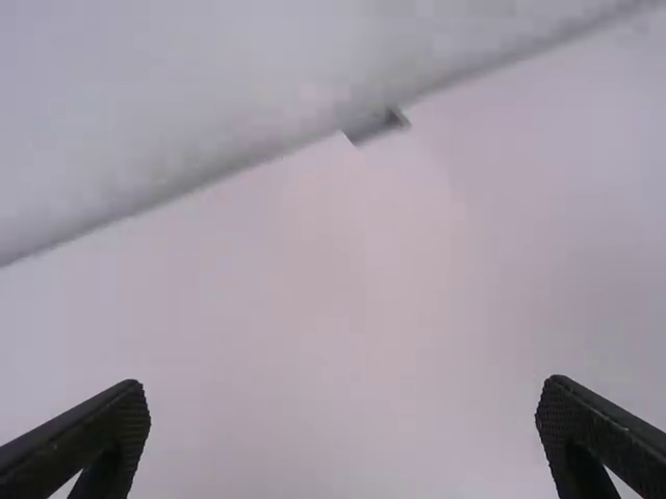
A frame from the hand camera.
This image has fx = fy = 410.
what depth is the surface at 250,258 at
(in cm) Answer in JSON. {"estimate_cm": 34.4}
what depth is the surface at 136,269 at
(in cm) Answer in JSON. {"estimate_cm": 34.8}
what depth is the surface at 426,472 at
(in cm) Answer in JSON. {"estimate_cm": 24.1}
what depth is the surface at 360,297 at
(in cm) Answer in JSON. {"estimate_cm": 31.2}
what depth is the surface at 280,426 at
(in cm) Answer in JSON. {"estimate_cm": 26.4}
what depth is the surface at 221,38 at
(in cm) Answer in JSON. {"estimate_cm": 32.9}
